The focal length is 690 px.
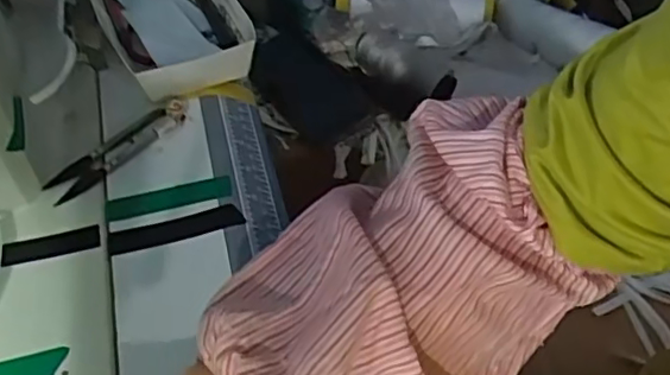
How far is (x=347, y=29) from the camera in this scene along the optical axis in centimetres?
83.3

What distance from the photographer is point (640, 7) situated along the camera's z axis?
79.1cm

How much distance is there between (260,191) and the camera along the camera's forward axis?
457mm

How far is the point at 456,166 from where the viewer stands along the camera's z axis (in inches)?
13.59

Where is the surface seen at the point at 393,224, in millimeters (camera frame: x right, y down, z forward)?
(29, 18, 339)

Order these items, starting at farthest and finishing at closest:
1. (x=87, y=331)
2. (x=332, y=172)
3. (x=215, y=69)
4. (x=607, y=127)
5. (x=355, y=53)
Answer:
1. (x=355, y=53)
2. (x=332, y=172)
3. (x=215, y=69)
4. (x=87, y=331)
5. (x=607, y=127)

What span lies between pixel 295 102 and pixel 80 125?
0.408 meters

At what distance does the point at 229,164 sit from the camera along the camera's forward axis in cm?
45.8

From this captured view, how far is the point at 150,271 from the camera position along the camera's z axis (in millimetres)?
396

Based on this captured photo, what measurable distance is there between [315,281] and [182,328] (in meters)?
0.087

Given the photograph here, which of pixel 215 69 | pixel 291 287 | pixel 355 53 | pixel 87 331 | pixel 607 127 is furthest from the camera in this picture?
pixel 355 53

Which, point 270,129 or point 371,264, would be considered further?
point 270,129

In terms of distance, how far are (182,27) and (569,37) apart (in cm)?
45.3

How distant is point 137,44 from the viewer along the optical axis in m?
0.530

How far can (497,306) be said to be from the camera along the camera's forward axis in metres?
0.344

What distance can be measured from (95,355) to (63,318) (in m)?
0.033

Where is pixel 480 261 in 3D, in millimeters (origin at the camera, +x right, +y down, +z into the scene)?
(68, 35, 323)

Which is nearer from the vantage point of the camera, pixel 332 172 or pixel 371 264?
pixel 371 264

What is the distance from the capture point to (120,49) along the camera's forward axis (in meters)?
0.526

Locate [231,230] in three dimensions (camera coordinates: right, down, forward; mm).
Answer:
(-63, 26, 417)

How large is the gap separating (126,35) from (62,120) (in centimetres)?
8.7

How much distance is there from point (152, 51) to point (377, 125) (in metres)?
0.279

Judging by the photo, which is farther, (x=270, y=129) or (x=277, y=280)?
(x=270, y=129)
